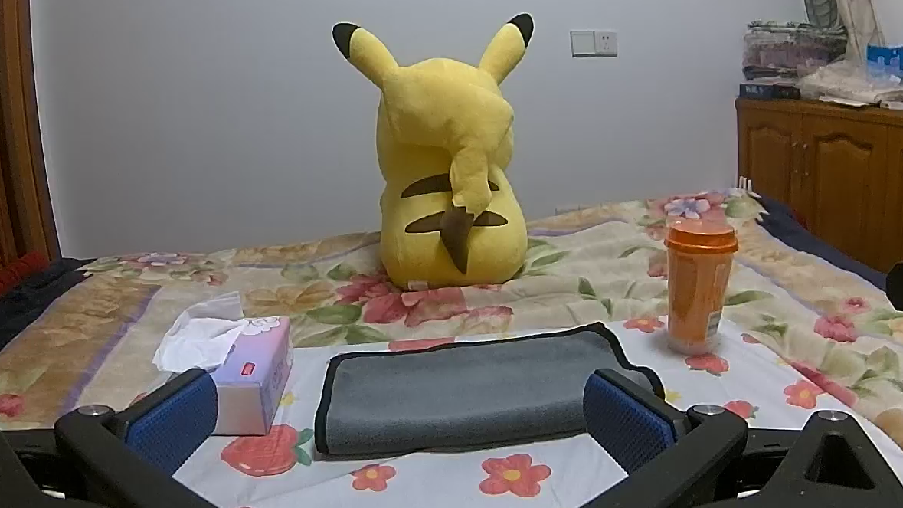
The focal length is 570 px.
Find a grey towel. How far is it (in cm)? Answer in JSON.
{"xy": [469, 394], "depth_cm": 50.6}
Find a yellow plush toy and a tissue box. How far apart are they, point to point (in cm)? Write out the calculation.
Yellow plush toy: at (452, 218), depth ≈ 82.4 cm
Tissue box: at (252, 377), depth ≈ 47.5 cm
Difference across the image ≈ 25.1 cm
Depth difference = 82.4 − 47.5 = 34.9 cm
Distance = √(difference across the image² + depth difference²) = √(25.1² + 34.9²) = 43.0 cm
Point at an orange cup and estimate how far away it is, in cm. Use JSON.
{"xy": [698, 246], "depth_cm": 52.9}
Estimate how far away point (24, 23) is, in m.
1.589
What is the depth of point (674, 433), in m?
0.093
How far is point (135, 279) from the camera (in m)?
0.941
